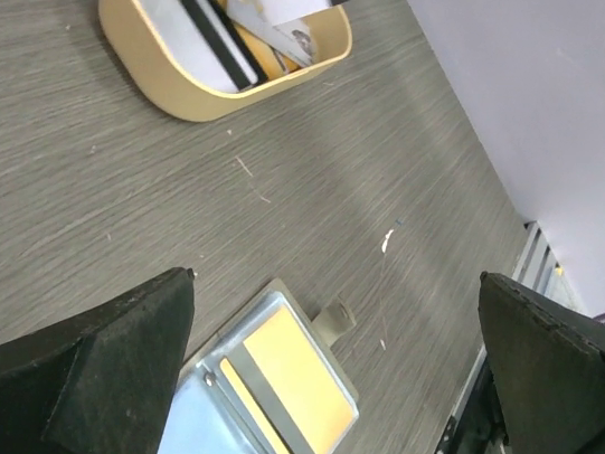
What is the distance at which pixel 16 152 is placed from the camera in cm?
23.8

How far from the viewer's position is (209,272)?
0.287m

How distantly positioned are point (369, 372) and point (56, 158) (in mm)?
244

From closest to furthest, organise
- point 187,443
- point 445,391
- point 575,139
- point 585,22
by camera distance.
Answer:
point 187,443
point 445,391
point 585,22
point 575,139

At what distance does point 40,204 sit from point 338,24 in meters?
0.263

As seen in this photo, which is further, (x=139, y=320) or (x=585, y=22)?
(x=585, y=22)

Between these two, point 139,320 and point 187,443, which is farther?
point 187,443

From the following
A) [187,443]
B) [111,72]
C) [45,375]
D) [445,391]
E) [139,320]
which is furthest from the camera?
[445,391]

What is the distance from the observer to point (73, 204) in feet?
0.814

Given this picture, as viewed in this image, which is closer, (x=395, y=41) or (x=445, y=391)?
(x=445, y=391)

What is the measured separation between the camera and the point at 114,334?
0.100m

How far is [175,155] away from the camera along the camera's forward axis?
0.295 meters

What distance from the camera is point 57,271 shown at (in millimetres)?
234

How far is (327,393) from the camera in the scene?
29.5 cm

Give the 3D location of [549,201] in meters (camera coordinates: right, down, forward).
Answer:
(0.337, -0.034, 0.630)

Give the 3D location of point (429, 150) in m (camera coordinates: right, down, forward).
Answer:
(0.138, -0.082, 0.510)

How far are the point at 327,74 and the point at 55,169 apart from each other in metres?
0.250

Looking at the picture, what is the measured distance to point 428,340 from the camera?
0.411 m

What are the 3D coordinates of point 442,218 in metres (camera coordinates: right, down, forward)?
(0.144, -0.009, 0.485)

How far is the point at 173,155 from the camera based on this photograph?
29.4 cm

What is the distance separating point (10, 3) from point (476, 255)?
1.477 ft

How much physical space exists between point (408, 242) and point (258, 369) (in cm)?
21.3

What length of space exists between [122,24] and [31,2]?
47 millimetres
